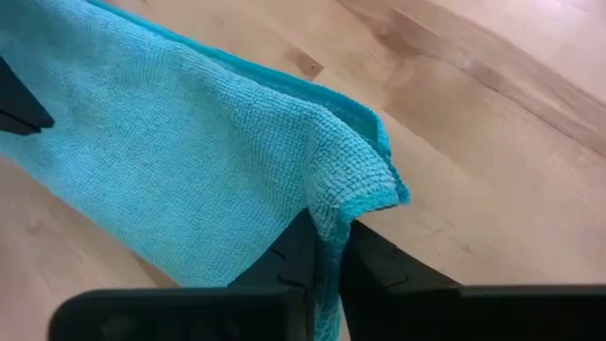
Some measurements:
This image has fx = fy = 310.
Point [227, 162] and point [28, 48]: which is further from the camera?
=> Point [28, 48].
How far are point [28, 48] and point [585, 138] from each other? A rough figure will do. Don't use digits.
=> Twenty-seven centimetres.
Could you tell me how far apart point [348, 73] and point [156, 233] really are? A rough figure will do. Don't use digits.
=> Eleven centimetres.
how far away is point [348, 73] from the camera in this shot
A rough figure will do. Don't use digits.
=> Fifteen centimetres.
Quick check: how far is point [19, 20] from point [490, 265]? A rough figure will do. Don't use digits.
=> Twenty-six centimetres.
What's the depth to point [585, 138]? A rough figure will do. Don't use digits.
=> Twelve centimetres.
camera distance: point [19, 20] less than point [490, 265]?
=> No.
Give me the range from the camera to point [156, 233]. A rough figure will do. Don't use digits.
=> Fourteen centimetres.
